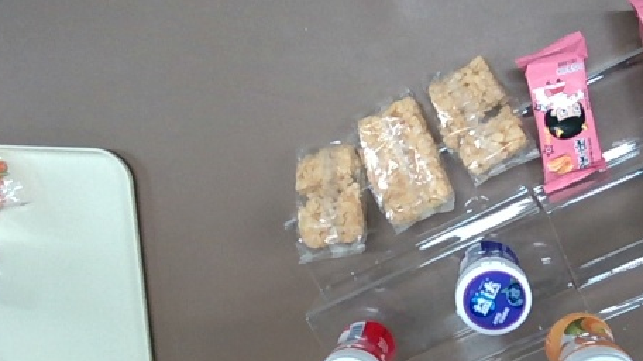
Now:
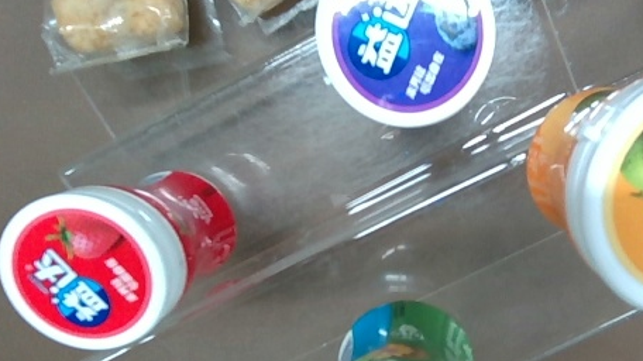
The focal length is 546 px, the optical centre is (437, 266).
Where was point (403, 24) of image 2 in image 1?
[493, 297]
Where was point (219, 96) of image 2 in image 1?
[373, 256]
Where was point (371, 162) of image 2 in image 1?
hidden
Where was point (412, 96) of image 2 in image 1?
[495, 324]
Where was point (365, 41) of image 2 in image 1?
[476, 303]
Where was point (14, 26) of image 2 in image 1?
[261, 217]
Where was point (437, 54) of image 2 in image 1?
[506, 308]
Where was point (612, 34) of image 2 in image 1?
[605, 224]
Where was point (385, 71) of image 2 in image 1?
[484, 314]
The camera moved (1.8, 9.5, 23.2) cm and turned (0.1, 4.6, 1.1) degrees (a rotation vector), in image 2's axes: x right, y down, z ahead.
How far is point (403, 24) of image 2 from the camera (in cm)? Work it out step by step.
Match in image 1: (493, 297)
Lens distortion: small
With the camera's turn undone = (493, 297) rotated by (-0.1, -4.6, -1.1) degrees = (450, 297)
Parallax in y = 297 - 24 = 273 px
Pixels from centre = 297 - 266 = 31 px
Depth = (focal length × move down - pixels from centre × move ahead) / parallax = (546 × 9.5 - 31 × 23.2) / 273 = (5187 - 719.2) / 273 = 4467.8 / 273 = 16.4 cm
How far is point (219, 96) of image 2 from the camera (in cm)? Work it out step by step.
Match in image 1: (373, 256)
Lens distortion: small
With the camera's turn undone = (373, 256) rotated by (-0.1, -4.6, -1.1) degrees = (328, 259)
Parallax in y = 259 - 96 = 163 px
Pixels from centre = 259 - 266 = -7 px
Depth = (focal length × move down - pixels from centre × move ahead) / parallax = (546 × 9.5 - (-7) × 23.2) / 163 = (5187 - (-162.4)) / 163 = 5349.4 / 163 = 32.8 cm
